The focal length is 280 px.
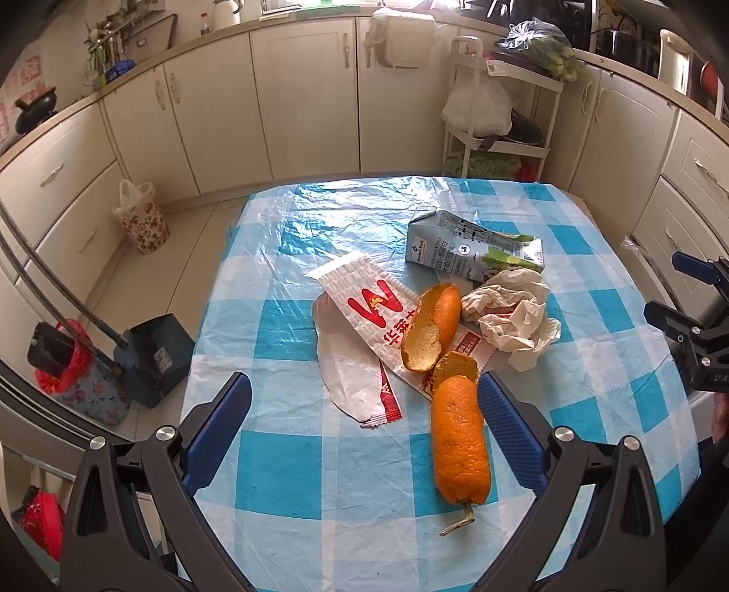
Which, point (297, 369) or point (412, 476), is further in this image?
point (297, 369)

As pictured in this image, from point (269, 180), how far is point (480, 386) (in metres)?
1.199

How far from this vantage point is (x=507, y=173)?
2.837 ft

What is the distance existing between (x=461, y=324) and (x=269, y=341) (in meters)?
0.152

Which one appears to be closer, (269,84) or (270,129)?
(269,84)

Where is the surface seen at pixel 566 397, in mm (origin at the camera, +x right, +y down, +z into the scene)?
(161, 81, 168)

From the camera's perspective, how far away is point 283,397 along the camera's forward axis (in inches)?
7.06

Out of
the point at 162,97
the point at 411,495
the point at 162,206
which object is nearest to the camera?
the point at 411,495

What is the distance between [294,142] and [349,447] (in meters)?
1.092

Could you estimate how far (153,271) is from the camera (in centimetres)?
88.9

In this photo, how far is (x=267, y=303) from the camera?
9.12 inches

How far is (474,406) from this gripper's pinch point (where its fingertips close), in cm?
7.6

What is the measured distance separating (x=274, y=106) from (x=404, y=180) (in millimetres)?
816

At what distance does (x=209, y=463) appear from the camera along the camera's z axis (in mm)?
67

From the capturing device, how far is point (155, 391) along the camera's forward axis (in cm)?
53.8

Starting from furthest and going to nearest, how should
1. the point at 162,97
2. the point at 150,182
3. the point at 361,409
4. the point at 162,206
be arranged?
the point at 162,206 > the point at 150,182 > the point at 162,97 > the point at 361,409

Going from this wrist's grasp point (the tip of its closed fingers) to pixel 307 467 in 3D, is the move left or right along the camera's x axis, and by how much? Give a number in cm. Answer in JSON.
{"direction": "left", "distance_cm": 3.4}

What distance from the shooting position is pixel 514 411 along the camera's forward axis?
7.8cm

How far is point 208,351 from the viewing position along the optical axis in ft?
0.655

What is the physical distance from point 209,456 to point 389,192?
33.9cm

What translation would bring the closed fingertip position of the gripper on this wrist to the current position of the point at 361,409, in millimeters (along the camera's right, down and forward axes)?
(-1, 40, 45)

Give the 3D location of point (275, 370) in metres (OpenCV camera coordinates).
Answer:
(-0.063, 0.054, 0.192)

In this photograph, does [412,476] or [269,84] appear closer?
[412,476]

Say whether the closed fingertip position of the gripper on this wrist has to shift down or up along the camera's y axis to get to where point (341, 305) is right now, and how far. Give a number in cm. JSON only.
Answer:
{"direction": "up", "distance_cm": 2.8}

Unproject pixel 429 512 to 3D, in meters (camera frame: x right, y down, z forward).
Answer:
(0.041, 0.131, 0.129)

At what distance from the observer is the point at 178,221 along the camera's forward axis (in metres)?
1.083

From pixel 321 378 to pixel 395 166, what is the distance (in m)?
1.071
